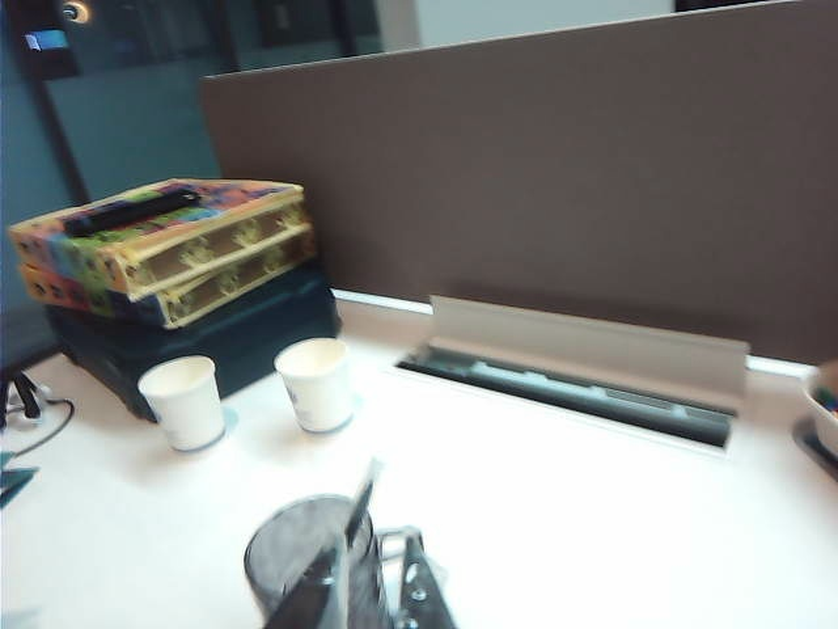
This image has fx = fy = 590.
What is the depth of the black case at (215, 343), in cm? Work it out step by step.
Physical span ≈ 34.9 cm
Endpoints: (82, 366), (338, 322)
Apparent span = √((338 − 82)² + (366 − 322)²) = 260 px
Distance = focal length × physical span / apparent span = 590 × 34.9 / 260 = 79.2 cm
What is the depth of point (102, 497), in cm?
57.5
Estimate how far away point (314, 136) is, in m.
0.81
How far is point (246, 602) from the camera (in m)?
0.44
